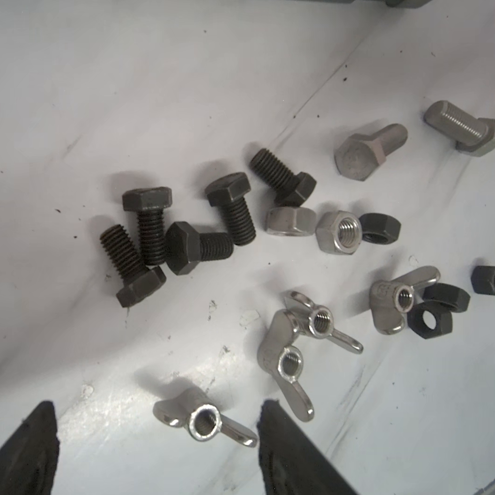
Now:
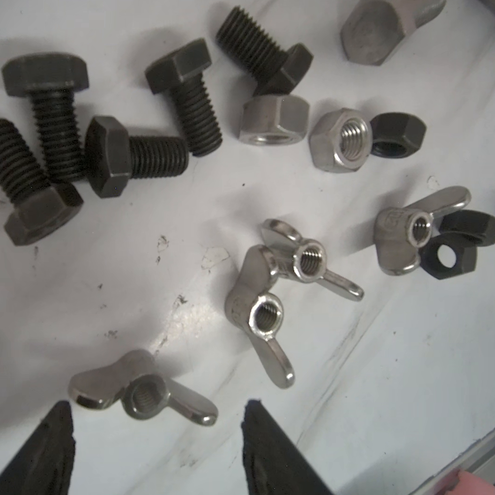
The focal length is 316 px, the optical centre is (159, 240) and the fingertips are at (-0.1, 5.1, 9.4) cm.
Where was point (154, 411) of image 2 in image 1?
[210, 435]
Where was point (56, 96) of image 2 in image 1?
[154, 212]
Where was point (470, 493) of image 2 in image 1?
out of view
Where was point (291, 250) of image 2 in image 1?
[306, 313]
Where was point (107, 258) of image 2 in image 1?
[174, 316]
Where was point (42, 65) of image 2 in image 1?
[150, 195]
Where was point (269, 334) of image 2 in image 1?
[293, 378]
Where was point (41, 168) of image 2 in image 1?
[139, 256]
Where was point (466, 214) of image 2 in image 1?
[441, 286]
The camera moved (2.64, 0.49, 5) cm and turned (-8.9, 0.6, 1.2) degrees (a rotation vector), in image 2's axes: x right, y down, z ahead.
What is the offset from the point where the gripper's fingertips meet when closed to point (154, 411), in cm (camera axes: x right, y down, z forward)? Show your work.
Same point in image 1: (210, 435)
Lens distortion: small
With the camera's turn undone = (210, 435) rotated by (8.9, -0.6, -1.2) degrees = (206, 371)
Disparity in x = 206 - 154 = 52 px
Pixels from centre = 206 - 159 = 47 px
Depth = (focal length * move right - pixels from centre * move ahead) / disparity = (316 * 2.64 - 47 * 5) / 52 = (834.24 - 235) / 52 = 599.24 / 52 = 11.5 cm
Right of the camera ≈ -0.2 cm
Down from the camera ≈ 5.8 cm
Offset = (right, down, depth) - fingertips = (-0.2, 5.8, 11.5) - (-0.1, 5.1, 9.4) = (-0.1, 0.7, 2.1) cm
Between the fingers? no
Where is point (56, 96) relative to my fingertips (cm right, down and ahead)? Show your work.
Same point in image 1: (154, 212)
Lens distortion: small
With the camera's turn undone = (154, 212) rotated by (8.9, -0.6, -1.2) degrees = (149, 162)
Disparity in x = 149 - 56 = 93 px
Pixels from centre = 149 - 159 = -10 px
Depth = (focal length * move right - pixels from centre * move ahead) / disparity = (316 * 2.64 - (-10) * 5) / 93 = (834.24 - (-50)) / 93 = 884.24 / 93 = 9.5 cm
Right of the camera ≈ -3.1 cm
Down from the camera ≈ -4.1 cm
Offset = (right, down, depth) - fingertips = (-3.1, -4.1, 9.5) - (-0.1, 5.1, 9.4) = (-3.0, -9.2, 0.1) cm
Between the fingers? no
